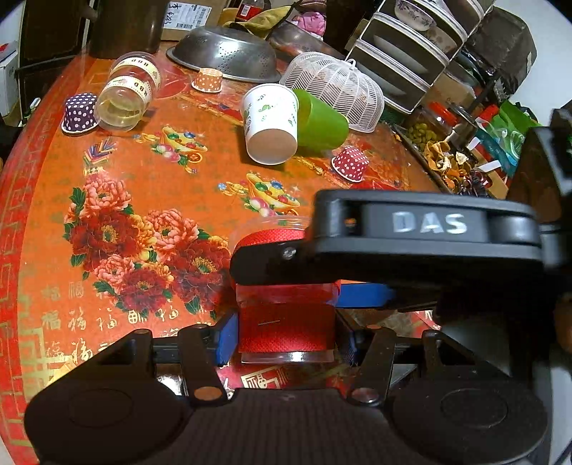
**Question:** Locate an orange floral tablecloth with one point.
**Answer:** column 150, row 186

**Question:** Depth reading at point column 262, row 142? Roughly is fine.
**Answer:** 25 centimeters

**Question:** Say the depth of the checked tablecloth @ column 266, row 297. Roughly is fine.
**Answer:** I can't see the checked tablecloth here.

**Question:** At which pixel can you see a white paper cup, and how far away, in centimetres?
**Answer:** column 271, row 127, 24 centimeters

